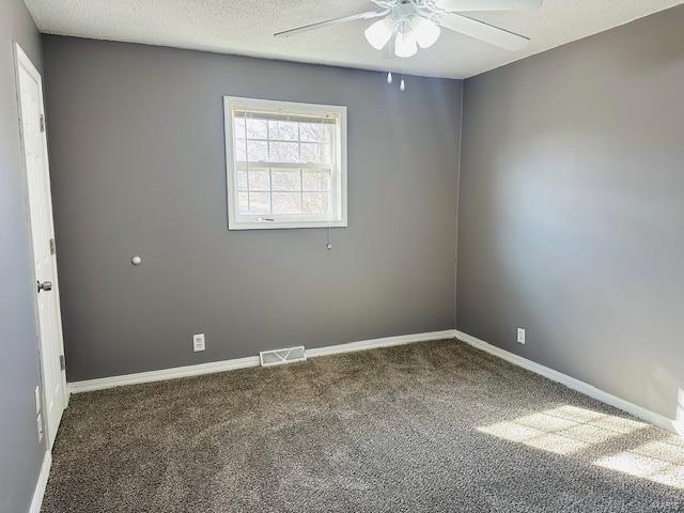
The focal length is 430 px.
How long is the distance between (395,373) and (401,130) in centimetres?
210

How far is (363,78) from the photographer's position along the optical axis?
3.62 metres

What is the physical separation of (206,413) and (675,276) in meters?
2.93

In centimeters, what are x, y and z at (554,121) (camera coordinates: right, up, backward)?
(155, 99, -311)

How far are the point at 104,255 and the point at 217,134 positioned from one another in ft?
3.95

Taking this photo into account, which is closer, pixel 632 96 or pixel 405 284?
pixel 632 96

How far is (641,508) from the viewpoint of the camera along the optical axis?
1864 mm

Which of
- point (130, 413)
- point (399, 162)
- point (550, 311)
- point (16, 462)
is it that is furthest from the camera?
point (399, 162)

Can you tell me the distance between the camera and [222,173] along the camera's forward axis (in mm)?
3266

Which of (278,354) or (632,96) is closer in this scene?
(632,96)

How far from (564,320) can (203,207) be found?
2.81 m

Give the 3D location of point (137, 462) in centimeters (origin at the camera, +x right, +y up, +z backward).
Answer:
(-106, -107, -221)

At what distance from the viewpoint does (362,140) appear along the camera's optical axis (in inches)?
145

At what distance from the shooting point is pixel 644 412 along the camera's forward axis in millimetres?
2623

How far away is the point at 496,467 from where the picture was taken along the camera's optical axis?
2.16 m

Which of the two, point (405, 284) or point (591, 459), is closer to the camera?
point (591, 459)

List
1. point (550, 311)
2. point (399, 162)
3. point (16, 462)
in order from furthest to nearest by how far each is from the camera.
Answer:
point (399, 162) > point (550, 311) > point (16, 462)

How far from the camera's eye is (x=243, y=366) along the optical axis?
347 centimetres

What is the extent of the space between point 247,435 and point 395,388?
1.13m

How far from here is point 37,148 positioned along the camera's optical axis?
252 cm

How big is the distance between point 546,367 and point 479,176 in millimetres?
1704

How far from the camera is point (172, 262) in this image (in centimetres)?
321

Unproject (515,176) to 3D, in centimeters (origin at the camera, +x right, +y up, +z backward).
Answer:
(142, 65, -347)
